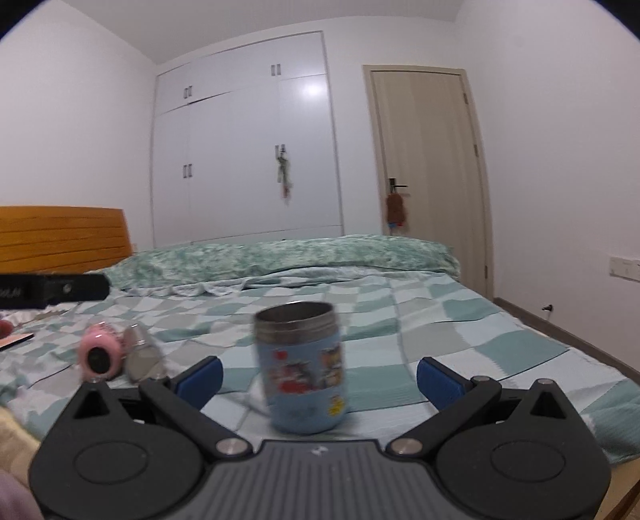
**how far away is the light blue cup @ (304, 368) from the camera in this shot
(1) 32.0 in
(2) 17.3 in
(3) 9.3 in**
3

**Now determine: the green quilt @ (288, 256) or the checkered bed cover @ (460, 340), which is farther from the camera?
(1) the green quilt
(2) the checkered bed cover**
1

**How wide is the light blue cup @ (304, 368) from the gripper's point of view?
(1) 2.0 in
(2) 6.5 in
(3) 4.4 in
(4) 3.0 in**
4

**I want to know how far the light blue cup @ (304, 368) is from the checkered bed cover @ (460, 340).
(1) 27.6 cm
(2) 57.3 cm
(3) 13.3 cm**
1

